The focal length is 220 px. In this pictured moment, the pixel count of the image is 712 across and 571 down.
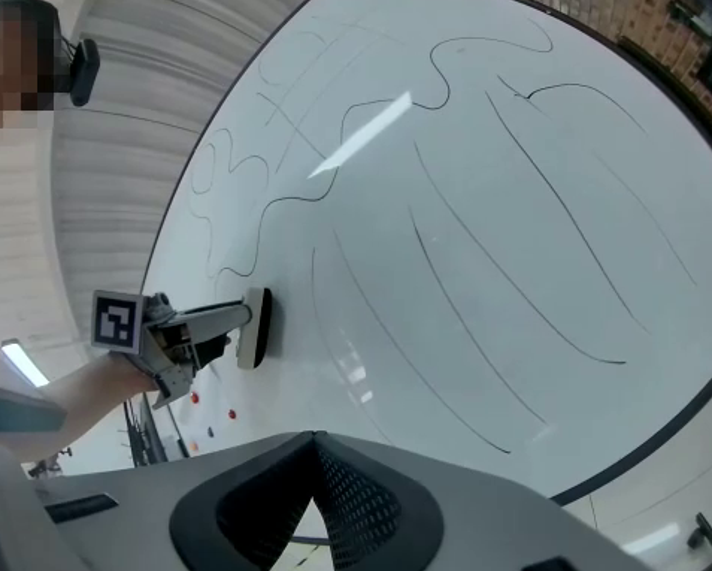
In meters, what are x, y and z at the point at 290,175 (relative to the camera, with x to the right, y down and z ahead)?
(-0.089, -0.160, 0.303)

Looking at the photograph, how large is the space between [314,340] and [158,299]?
0.686ft

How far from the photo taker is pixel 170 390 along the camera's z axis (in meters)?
0.194

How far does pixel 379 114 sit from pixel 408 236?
0.525 ft

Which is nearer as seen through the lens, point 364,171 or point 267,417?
point 364,171

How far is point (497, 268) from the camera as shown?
0.627 feet

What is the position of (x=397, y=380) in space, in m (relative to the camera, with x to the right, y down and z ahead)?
(0.046, 0.097, 0.222)

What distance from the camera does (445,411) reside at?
7.80 inches

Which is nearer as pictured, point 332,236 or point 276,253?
point 332,236

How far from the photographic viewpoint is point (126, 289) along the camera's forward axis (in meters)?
1.728

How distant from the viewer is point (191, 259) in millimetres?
431

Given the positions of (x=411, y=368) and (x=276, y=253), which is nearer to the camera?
(x=411, y=368)

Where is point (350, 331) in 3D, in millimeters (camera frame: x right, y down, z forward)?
(-6, 51, 250)

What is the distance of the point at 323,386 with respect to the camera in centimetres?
26.1

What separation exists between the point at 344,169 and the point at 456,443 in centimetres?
32.7

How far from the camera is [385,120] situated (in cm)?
24.4

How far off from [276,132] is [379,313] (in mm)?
329

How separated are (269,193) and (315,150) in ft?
0.313

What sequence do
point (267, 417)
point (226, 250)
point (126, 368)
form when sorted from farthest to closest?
point (226, 250) > point (267, 417) > point (126, 368)

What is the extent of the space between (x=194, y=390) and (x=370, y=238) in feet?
1.731

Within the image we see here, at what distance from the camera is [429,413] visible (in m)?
0.205

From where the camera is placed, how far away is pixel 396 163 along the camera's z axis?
23.7 cm

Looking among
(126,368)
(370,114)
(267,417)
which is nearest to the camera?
(126,368)
